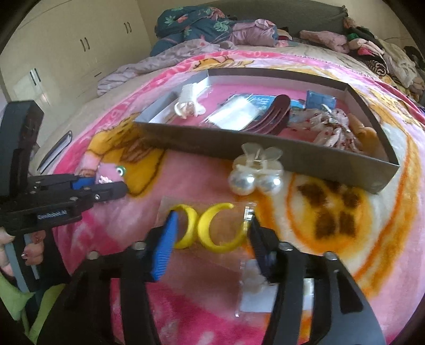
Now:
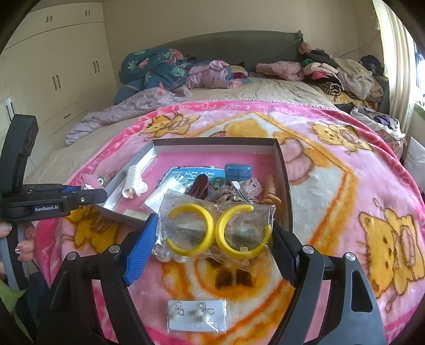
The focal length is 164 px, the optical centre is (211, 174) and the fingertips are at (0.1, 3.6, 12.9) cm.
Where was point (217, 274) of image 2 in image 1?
[316, 216]
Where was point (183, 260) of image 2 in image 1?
[272, 191]
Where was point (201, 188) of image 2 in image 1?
[282, 109]
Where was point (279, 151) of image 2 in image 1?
[354, 95]
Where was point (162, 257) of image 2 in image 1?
[239, 188]
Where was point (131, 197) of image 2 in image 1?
[185, 117]
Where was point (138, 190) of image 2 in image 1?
[196, 108]
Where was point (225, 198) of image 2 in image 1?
[318, 118]
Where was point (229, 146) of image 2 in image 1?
[298, 82]
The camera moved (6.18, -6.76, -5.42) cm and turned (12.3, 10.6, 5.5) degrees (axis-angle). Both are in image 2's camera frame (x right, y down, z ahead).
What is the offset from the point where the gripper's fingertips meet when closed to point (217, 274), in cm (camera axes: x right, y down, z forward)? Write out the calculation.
In image 1: (316, 216)
Lens distortion: too large to triangulate
Depth by eye ≈ 16.8 cm
Right of the camera ≈ 0.7 cm
Down from the camera ≈ 11.9 cm
From the fingertips = (right, down, depth) − fingertips = (0.7, 11.9, 16.8) − (0.1, 3.6, 12.9) = (0.6, 8.3, 3.9) cm
Between the fingers? no
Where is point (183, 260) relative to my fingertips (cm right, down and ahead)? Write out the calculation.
In image 1: (272, 191)
Lens distortion: too large to triangulate
Depth by eye ≈ 17.2 cm
Right of the camera ≈ -3.3 cm
Down from the camera ≈ 10.2 cm
From the fingertips = (right, down, depth) − fingertips = (-3.3, 10.2, 17.2) − (0.1, 3.6, 12.9) = (-3.4, 6.6, 4.3) cm
Between the fingers? no
